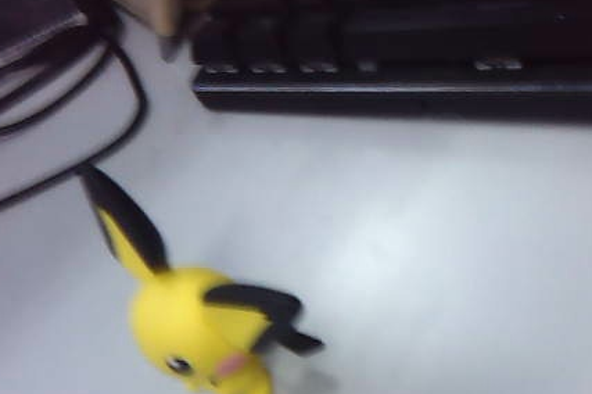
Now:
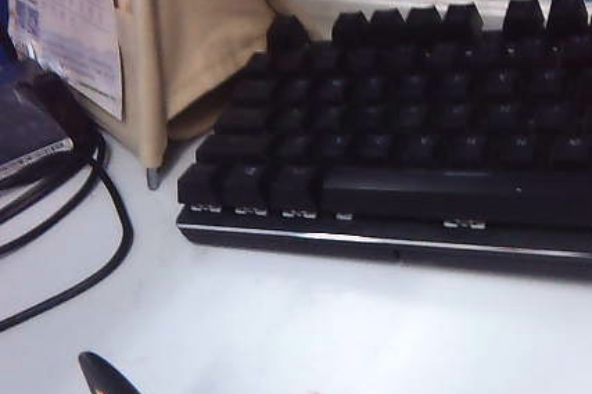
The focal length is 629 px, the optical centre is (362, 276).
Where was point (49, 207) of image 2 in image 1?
[64, 83]
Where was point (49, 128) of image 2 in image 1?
[60, 1]
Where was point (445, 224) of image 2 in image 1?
[477, 66]
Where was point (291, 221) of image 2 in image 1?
[312, 77]
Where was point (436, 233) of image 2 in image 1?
[466, 78]
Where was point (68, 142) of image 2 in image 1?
[81, 17]
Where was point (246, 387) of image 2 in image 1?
[265, 244]
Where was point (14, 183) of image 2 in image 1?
[29, 63]
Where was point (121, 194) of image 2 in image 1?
[135, 66]
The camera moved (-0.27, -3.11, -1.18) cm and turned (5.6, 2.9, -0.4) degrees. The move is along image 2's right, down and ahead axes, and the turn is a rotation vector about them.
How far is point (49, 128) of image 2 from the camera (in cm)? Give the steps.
Same point in image 1: (60, 1)
Lens distortion: small
With the camera's turn undone = (60, 1) rotated by (-5.6, -2.9, 0.4) degrees = (34, 63)
Disparity in y = 63 − 128 = -65 px
Pixels from centre = 63 − 276 = -213 px
Depth = (focal length × move down − pixels from centre × move ahead) / disparity = (629 × (-3.11) − (-213) × (-1.18)) / (-65) = (-1956.19 − 251.34) / (-65) = -2207.53 / (-65) = 34.0 cm
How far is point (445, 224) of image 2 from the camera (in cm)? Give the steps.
Same point in image 1: (477, 66)
Lens distortion: small
With the camera's turn undone = (477, 66) rotated by (-5.6, -2.9, 0.4) degrees = (443, 134)
Disparity in y = 134 − 224 = -90 px
Pixels from centre = 134 − 276 = -142 px
Depth = (focal length × move down − pixels from centre × move ahead) / disparity = (629 × (-3.11) − (-142) × (-1.18)) / (-90) = (-1956.19 − 167.56) / (-90) = -2123.75 / (-90) = 23.6 cm
